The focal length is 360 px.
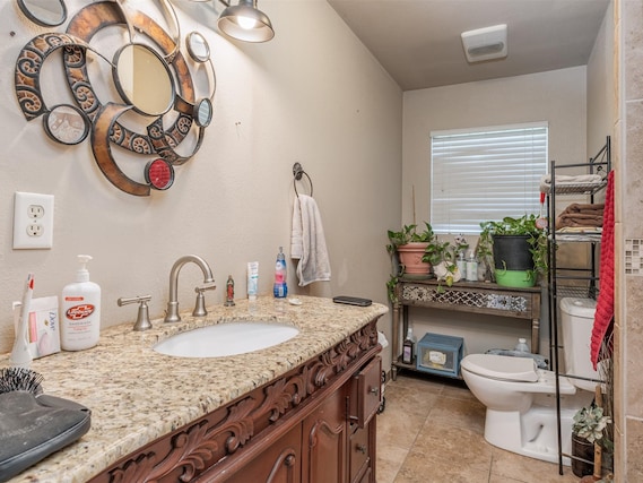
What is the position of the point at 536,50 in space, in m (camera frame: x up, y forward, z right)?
(1.32, 2.48, 1.48)

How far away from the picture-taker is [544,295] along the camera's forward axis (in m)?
2.69

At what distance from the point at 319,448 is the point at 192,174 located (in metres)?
0.92

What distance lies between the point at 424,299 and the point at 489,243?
679mm

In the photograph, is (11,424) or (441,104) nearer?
(11,424)

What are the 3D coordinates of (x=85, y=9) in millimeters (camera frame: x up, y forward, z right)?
(576, 907, -587)

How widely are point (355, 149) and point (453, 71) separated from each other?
47.8 inches

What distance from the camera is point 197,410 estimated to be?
56 centimetres

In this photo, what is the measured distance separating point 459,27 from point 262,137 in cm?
159

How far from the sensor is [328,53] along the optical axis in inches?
80.5

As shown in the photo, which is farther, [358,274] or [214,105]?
[358,274]

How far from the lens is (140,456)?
19.5 inches

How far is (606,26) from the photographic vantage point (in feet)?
6.70

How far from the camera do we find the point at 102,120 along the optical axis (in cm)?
95

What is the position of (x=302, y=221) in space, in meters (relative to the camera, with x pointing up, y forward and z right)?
(0.09, 1.68, -0.09)

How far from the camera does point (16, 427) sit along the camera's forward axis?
43 cm

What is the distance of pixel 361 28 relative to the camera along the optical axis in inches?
90.3

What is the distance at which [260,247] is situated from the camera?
1.52 m

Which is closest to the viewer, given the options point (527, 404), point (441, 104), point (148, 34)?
point (148, 34)

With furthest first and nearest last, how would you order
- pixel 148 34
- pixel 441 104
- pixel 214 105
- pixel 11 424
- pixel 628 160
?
1. pixel 441 104
2. pixel 214 105
3. pixel 148 34
4. pixel 628 160
5. pixel 11 424

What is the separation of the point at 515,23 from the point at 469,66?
1.87 feet

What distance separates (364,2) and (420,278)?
6.20ft

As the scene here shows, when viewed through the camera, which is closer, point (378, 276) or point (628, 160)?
point (628, 160)
